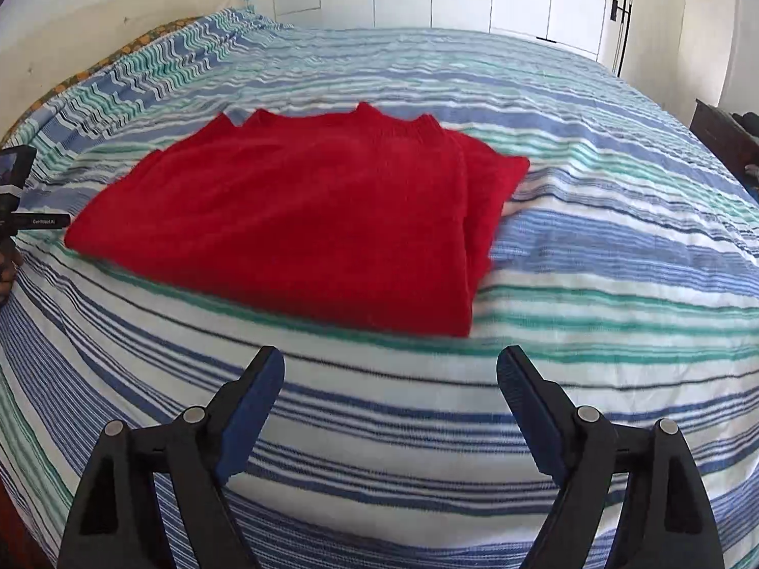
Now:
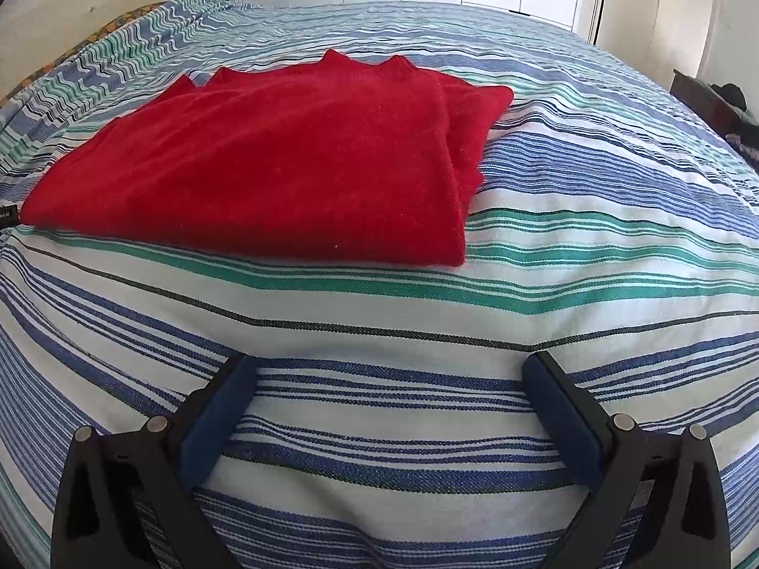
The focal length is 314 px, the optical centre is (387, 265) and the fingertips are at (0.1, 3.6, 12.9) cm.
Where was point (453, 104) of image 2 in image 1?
[473, 182]
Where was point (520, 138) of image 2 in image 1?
[530, 215]
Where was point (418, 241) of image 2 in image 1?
[433, 320]
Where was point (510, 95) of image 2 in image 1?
[527, 165]
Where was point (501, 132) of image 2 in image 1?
[514, 207]
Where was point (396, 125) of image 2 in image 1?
[421, 209]
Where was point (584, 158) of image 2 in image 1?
[587, 231]
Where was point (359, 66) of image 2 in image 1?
[390, 124]
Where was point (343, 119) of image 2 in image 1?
[377, 195]
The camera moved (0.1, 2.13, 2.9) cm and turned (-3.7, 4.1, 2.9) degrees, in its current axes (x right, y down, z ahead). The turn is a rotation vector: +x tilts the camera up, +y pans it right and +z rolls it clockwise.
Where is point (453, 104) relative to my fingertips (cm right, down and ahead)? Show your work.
Same point in image 1: (473, 182)
Lens distortion: too large to triangulate
Estimated depth ≈ 16.7 cm
Right of the camera ≈ 4.0 cm
Down from the camera ≈ -9.7 cm
From the fingertips = (right, down, depth) − fingertips = (4.0, -9.7, 16.7) − (0.1, 3.6, 12.9) = (3.9, -13.3, 3.8) cm
Would the fingertips close on that exact spot? no
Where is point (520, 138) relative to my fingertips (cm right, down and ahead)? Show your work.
Same point in image 1: (530, 215)
Lens distortion: too large to triangulate
Estimated depth ≈ 14.6 cm
Right of the camera ≈ 7.1 cm
Down from the camera ≈ -6.8 cm
From the fingertips = (right, down, depth) − fingertips = (7.1, -6.8, 14.6) − (0.1, 3.6, 12.9) = (7.0, -10.4, 1.7) cm
Would the fingertips close on that exact spot? no
